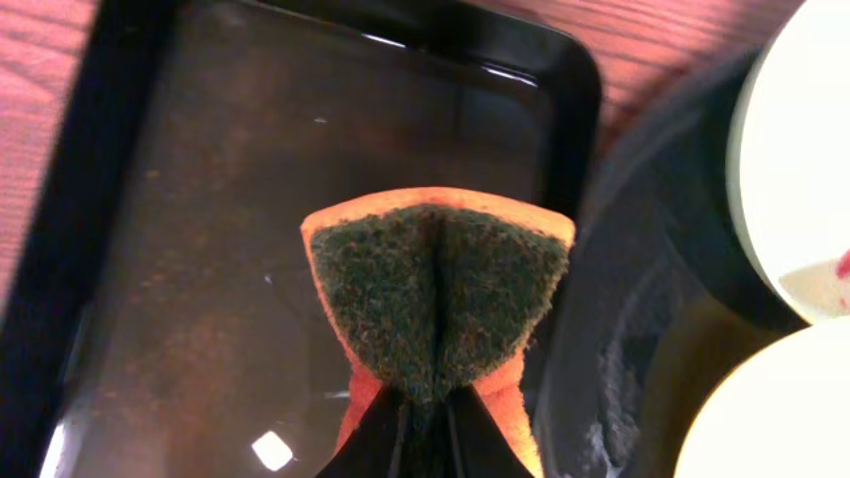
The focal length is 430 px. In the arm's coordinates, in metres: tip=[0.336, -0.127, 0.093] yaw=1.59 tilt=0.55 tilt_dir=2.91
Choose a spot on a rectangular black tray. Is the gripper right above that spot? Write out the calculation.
Rectangular black tray: at (263, 110)
Going straight down, the gripper lands at: (424, 392)
Error right in the image ≈ -0.058 m
Error up in the image ≈ 0.096 m
Image right, in the arm's axes = (cos(yaw), sin(yaw)) = (cos(1.59), sin(1.59)) = (-0.019, 1.000)
Image up, in the arm's axes = (-sin(yaw), cos(yaw)) = (-1.000, -0.019)
Move = error right × image right + error up × image up = -0.058 × (-0.019, 1.000) + 0.096 × (-1.000, -0.019) = (-0.095, -0.060) m
New position = tip + move = (0.336, -0.127) + (-0.095, -0.060) = (0.241, -0.187) m
Distance to move = √((-0.095)² + (-0.060)²) = 0.112 m
Lined up (within 0.02 m)? 0.112 ≥ 0.02, so no
